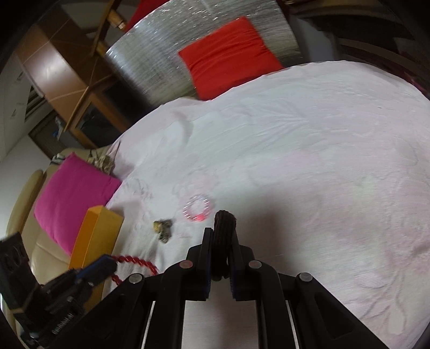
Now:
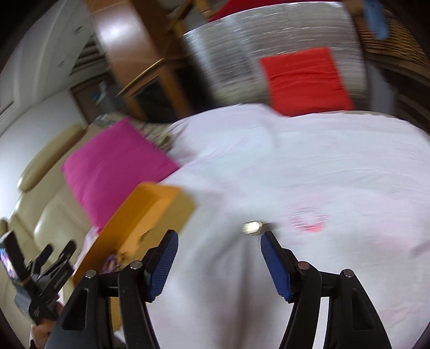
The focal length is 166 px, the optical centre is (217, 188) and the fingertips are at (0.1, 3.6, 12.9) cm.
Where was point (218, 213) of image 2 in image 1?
[135, 220]
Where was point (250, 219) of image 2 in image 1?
[155, 219]
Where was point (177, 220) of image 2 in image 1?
[109, 236]
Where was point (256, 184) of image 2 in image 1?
[162, 183]
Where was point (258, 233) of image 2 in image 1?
[157, 232]
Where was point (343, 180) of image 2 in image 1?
[239, 152]
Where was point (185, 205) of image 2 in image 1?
[112, 220]
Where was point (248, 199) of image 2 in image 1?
[155, 200]
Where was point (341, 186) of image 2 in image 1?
[235, 159]
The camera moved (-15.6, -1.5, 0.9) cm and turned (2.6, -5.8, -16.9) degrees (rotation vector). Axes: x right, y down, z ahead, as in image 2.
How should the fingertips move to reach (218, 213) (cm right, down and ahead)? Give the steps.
In image 1: (135, 220)
Lens distortion: too large to triangulate
Depth ≈ 32.2 cm
Right of the camera = (x - centre x) × depth / focal length = (218 - 217) × 32.2 / 166 = 0.2 cm
Down from the camera = (y - centre y) × depth / focal length = (213 - 188) × 32.2 / 166 = 4.8 cm
Offset = (right, down, depth) - fingertips = (0.2, 4.8, 32.2) - (0.1, 3.6, 12.9) = (0.1, 1.2, 19.3) cm
Is that point where the fingertips would close? no
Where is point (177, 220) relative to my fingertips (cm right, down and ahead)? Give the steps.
In image 1: (109, 236)
Lens distortion: too large to triangulate
Depth ≈ 31.1 cm
Right of the camera ≈ -7.8 cm
Down from the camera ≈ 6.2 cm
Offset = (right, down, depth) - fingertips = (-7.8, 6.2, 31.1) - (0.1, 3.6, 12.9) = (-7.9, 2.6, 18.2) cm
Is that point where the fingertips would close? no
